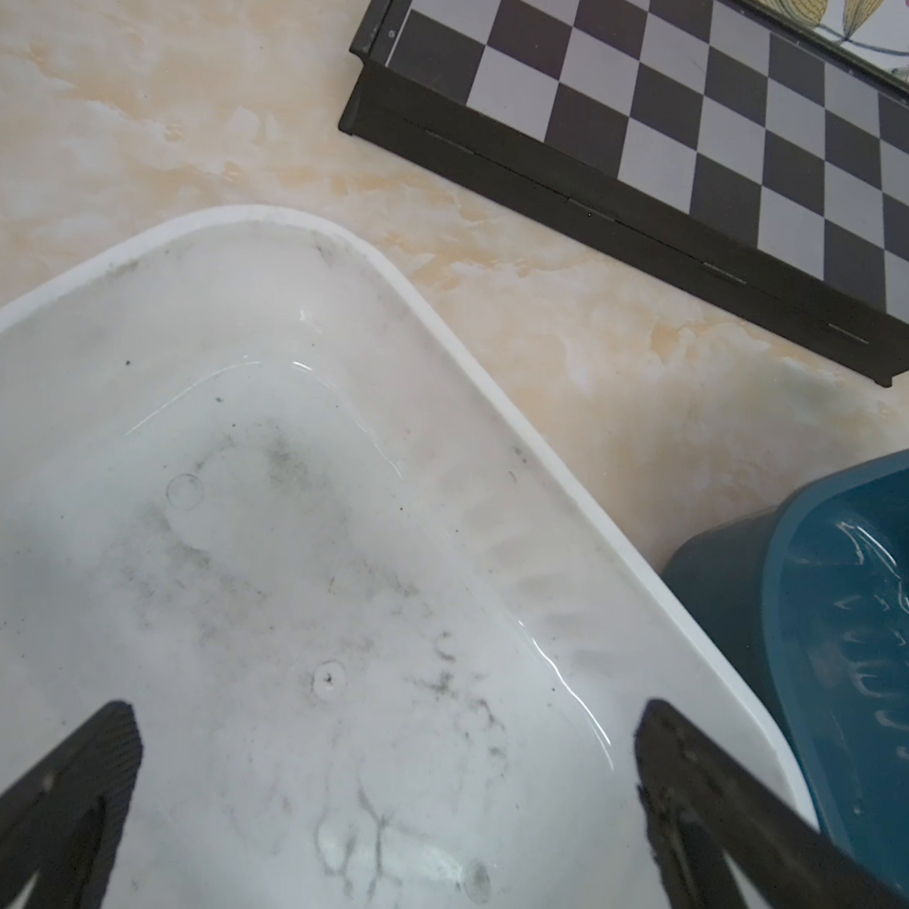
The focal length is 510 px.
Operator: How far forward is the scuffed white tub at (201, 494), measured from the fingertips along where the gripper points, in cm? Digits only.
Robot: 9.2
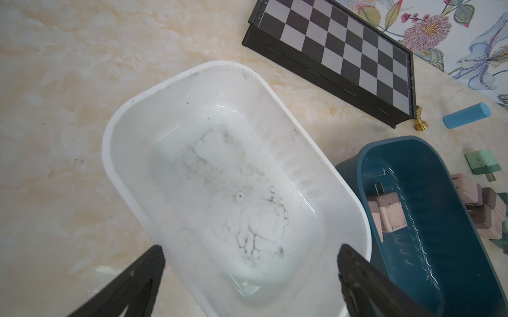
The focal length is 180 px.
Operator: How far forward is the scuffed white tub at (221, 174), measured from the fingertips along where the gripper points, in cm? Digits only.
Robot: 12.0
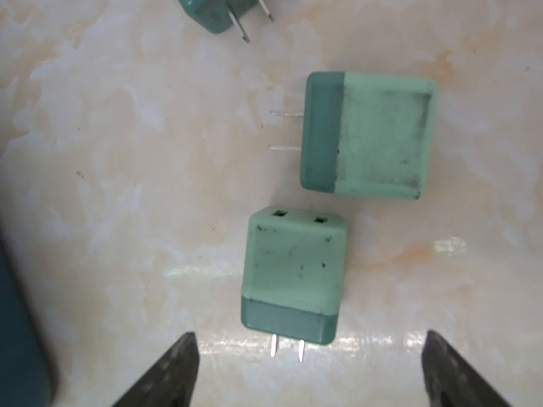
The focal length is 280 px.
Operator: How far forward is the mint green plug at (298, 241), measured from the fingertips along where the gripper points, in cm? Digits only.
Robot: 2.9
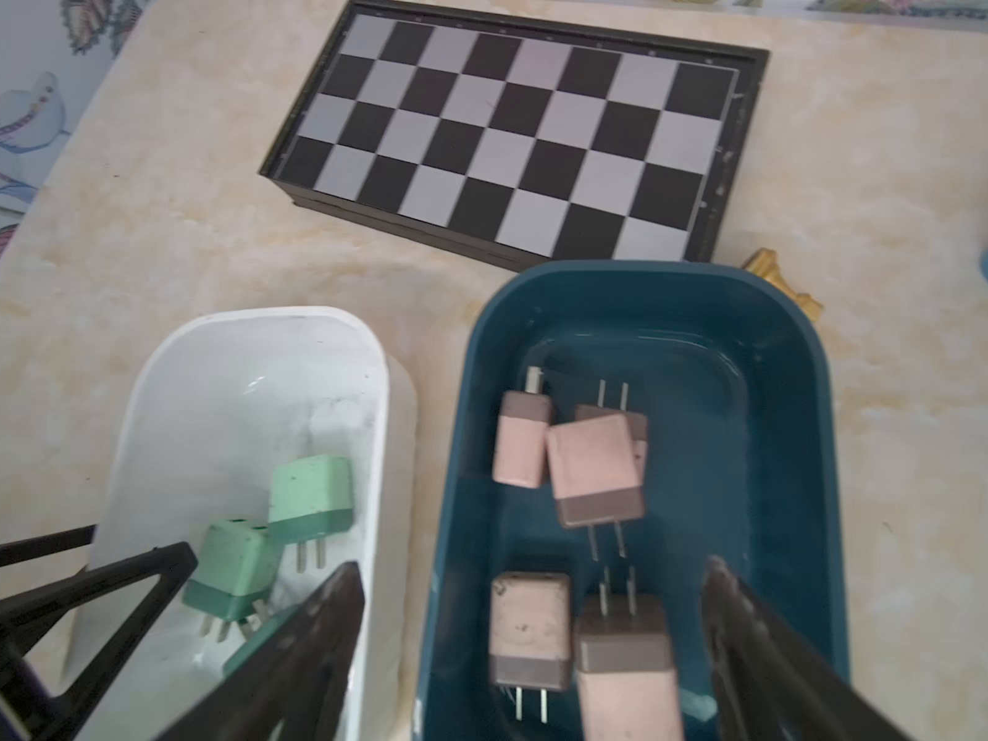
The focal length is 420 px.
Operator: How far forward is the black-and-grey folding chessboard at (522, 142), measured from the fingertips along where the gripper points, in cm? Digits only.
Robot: 25.4
